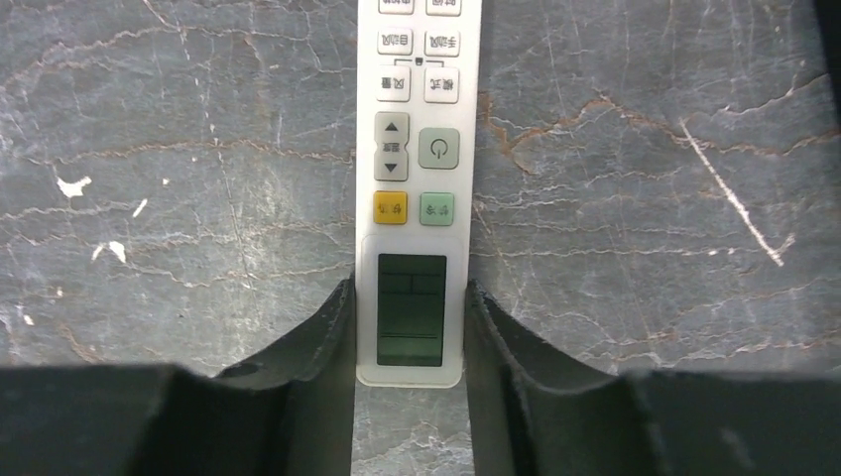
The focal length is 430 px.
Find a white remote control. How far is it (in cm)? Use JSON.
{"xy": [419, 34], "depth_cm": 12.3}
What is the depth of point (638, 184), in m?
0.152
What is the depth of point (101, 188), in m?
0.144
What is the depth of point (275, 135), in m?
0.144
